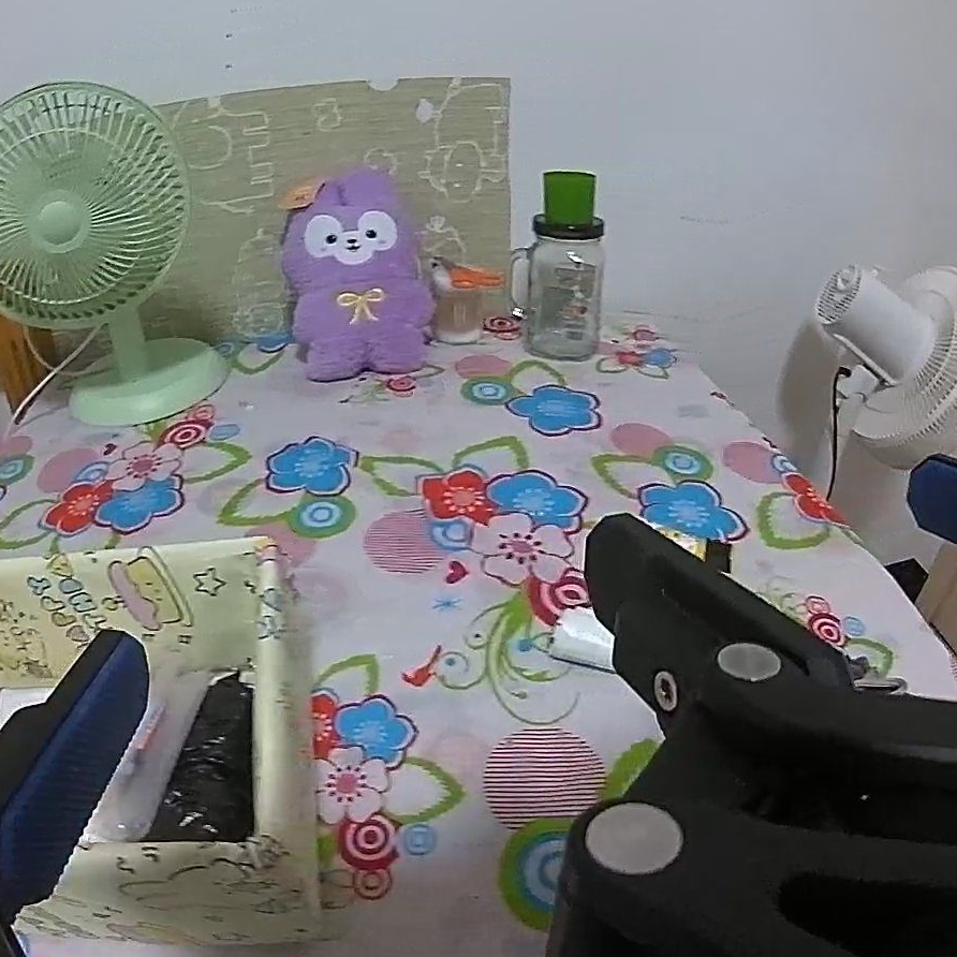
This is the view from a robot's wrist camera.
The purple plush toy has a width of 5.0 inches.
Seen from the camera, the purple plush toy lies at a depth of 24.6 inches.
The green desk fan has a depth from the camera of 17.4 inches.
